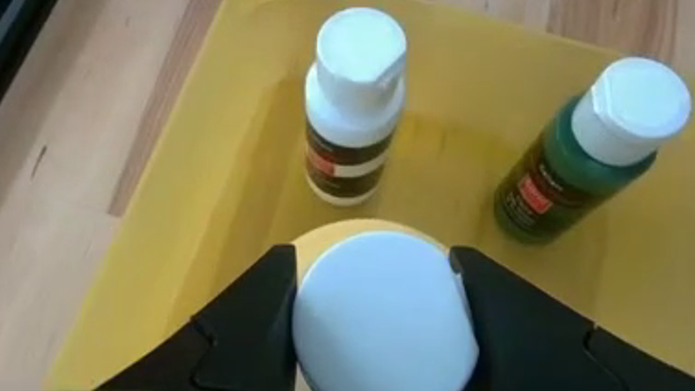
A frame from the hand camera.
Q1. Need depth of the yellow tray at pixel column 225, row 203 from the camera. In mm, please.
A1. about 263 mm

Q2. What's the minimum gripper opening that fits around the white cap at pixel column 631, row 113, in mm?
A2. about 33 mm

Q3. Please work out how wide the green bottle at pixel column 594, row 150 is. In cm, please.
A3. about 3.1 cm

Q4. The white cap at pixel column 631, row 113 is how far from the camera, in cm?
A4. about 16.9 cm

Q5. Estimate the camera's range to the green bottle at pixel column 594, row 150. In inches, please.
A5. about 7.2 in

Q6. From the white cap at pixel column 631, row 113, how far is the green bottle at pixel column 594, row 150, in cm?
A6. about 1.7 cm

